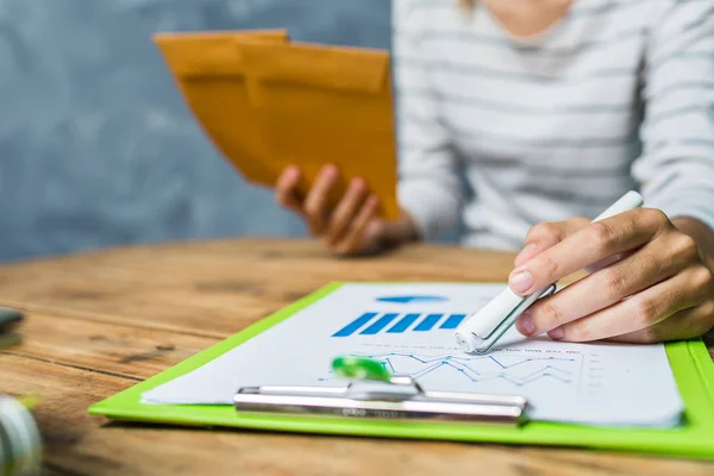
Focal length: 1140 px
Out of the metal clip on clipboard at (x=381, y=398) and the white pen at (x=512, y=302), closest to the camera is the metal clip on clipboard.
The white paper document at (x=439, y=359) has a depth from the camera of 19 in.
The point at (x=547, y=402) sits 17 in from the camera.
